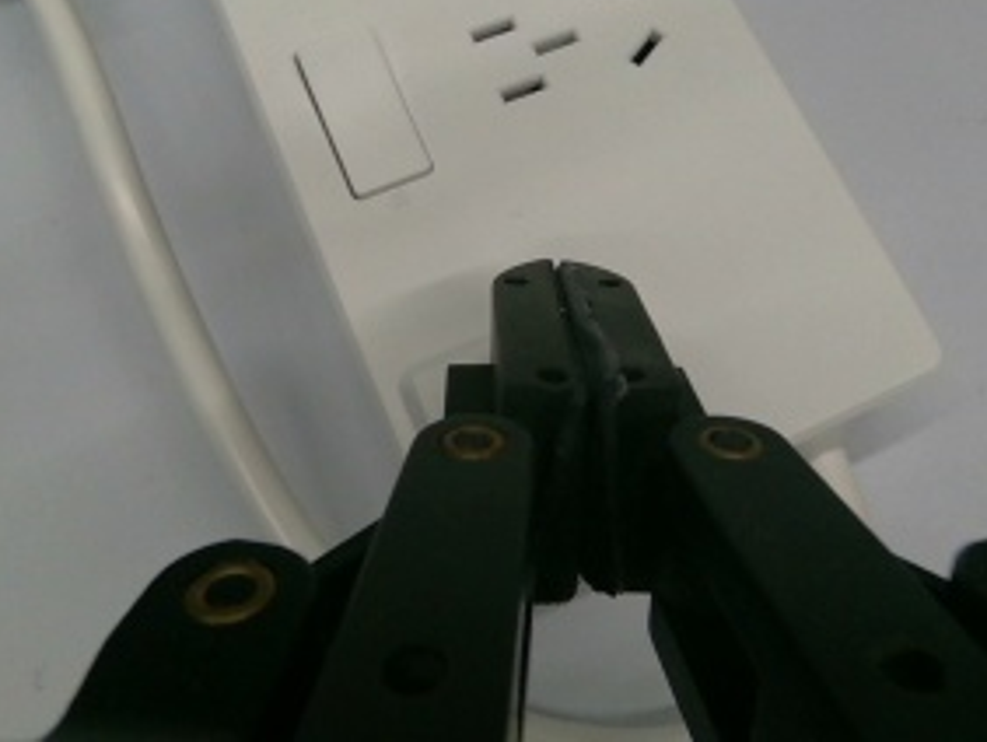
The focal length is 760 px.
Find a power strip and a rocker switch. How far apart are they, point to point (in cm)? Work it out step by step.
Power strip: pixel (673, 180), depth ≈ 12.6 cm
Rocker switch: pixel (358, 120), depth ≈ 12.6 cm
Difference in the image plane ≈ 5.3 cm
Depth difference = 12.6 - 12.6 = 0.0 cm
Straight-line distance = √(difference in the image plane² + depth difference²) = √(5.3² + 0.0²) = 5.3 cm
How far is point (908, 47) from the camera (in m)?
0.166
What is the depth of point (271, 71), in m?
0.128
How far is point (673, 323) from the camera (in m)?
0.118
